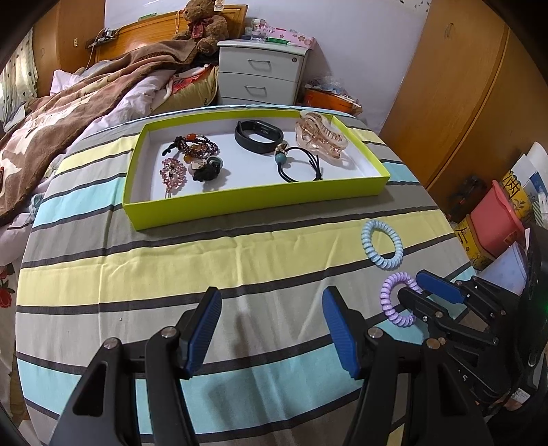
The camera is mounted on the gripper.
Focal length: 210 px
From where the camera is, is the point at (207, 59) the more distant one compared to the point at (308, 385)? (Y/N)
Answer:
Y
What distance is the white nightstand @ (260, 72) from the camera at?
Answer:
about 74.7 cm
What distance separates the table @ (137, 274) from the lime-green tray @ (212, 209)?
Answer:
about 8.4 cm
